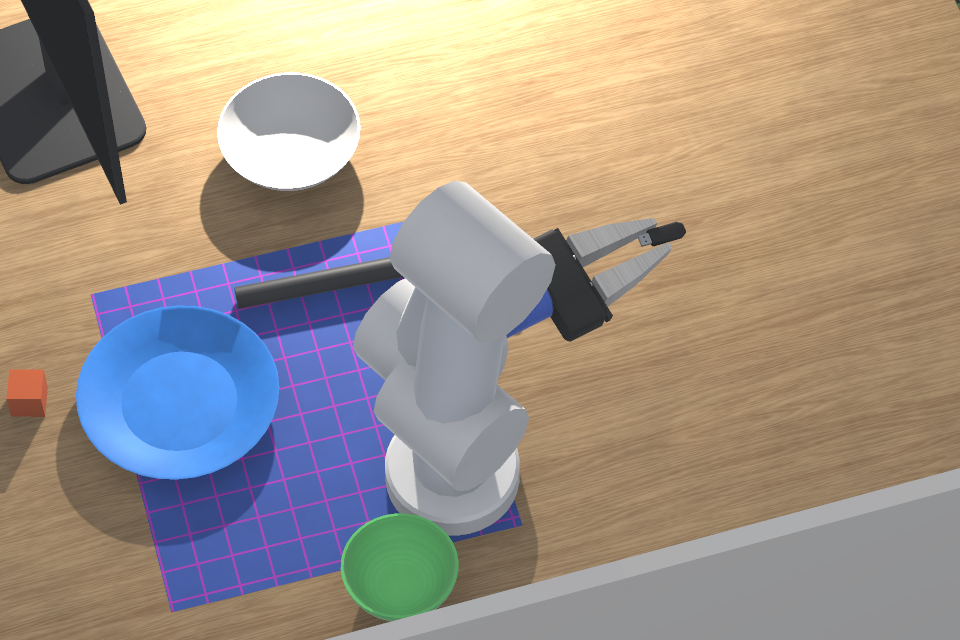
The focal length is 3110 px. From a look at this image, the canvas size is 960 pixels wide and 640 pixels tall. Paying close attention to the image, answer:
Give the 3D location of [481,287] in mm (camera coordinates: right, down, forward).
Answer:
(1, -31, 2961)

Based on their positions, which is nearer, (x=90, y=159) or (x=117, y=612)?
(x=117, y=612)

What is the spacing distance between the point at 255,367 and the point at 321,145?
1.026 ft

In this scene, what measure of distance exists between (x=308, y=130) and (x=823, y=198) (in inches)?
23.46

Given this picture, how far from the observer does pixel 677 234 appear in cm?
334.1

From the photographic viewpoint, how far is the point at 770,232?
351.5cm

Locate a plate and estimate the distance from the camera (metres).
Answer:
[177,392], 3.399 metres

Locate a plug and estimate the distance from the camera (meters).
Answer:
(662, 234), 3.338 meters

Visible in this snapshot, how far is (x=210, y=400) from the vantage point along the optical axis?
3393 millimetres

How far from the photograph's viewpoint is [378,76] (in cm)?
363.3

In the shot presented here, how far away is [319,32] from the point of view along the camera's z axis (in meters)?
3.668

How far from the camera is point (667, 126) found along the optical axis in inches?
141.49

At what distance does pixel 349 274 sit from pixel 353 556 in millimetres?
355

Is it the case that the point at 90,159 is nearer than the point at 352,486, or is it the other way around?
the point at 352,486

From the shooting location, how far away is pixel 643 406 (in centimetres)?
339.3

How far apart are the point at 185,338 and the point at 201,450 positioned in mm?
143

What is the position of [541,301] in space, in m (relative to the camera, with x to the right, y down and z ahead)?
(0.065, -0.019, 3.267)

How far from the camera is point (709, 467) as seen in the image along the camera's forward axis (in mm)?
3351
